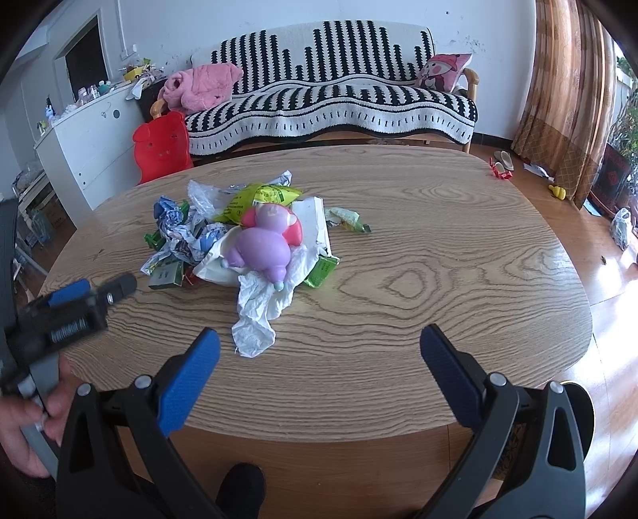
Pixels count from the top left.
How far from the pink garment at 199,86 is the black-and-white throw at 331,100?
About 79.4 cm.
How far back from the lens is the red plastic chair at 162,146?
About 92.6 cm.
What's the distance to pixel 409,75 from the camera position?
About 109.6 cm.
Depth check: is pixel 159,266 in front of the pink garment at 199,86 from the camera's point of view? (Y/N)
Y.
